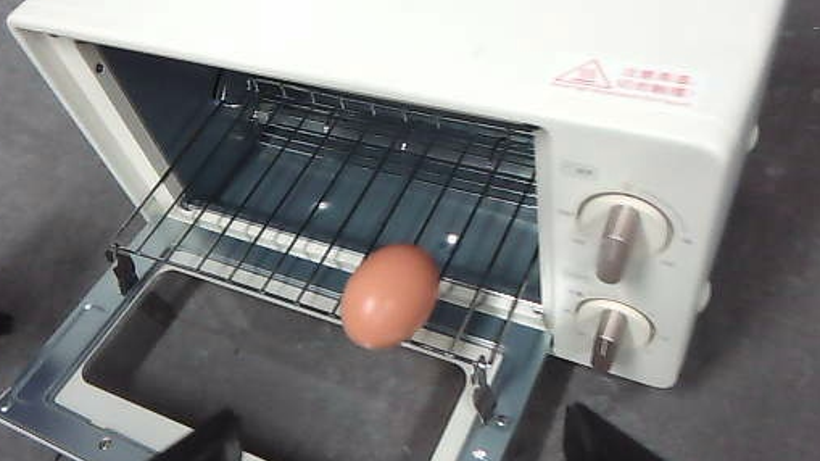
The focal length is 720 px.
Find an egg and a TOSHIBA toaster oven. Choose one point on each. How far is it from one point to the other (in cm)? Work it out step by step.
Egg: at (390, 297), depth ≈ 35.7 cm
TOSHIBA toaster oven: at (493, 73), depth ≈ 28.5 cm
Offset in the image plane ≈ 10.1 cm
Depth offset = 35.7 - 28.5 = 7.2 cm
Total distance = sqrt(offset in the image plane^2 + depth offset^2) = sqrt(10.1^2 + 7.2^2) = 12.4 cm
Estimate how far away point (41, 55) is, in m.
0.390
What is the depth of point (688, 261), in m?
0.293
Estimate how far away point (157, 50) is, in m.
0.342
